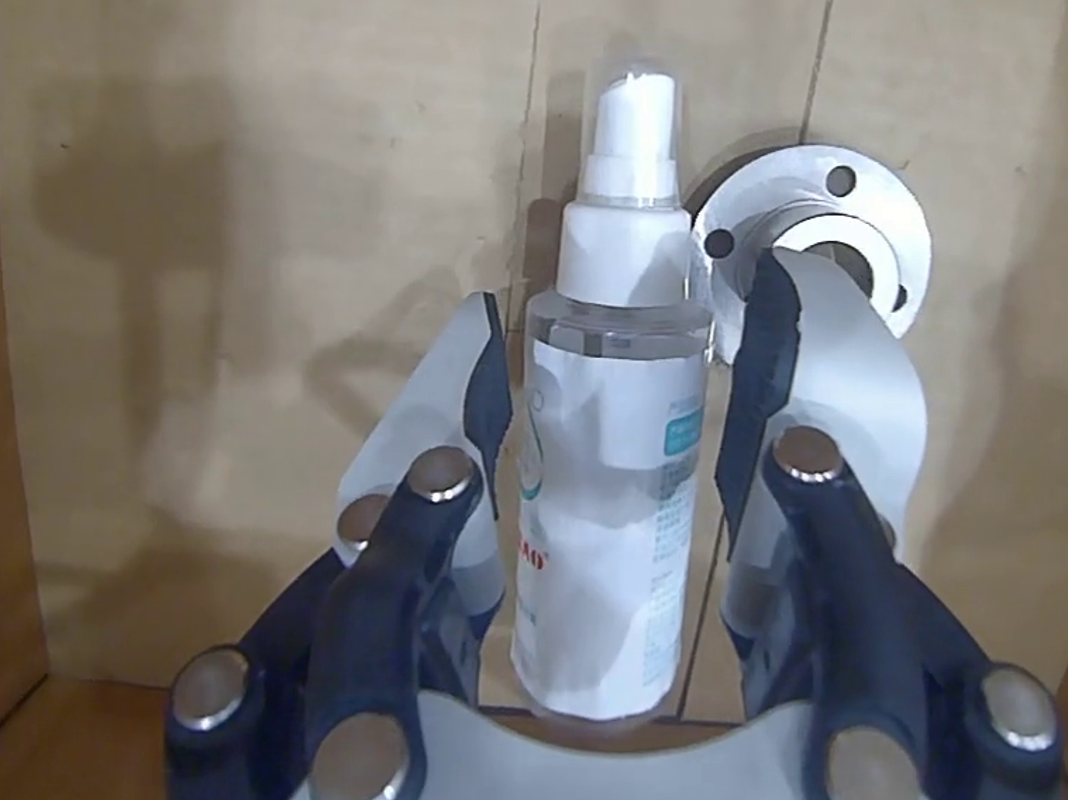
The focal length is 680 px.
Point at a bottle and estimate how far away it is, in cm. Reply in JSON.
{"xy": [616, 342], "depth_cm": 11.0}
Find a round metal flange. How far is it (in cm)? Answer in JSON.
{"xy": [834, 203], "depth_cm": 14.6}
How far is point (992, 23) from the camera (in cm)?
14.5
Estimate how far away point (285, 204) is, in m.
0.150
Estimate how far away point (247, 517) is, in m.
0.167
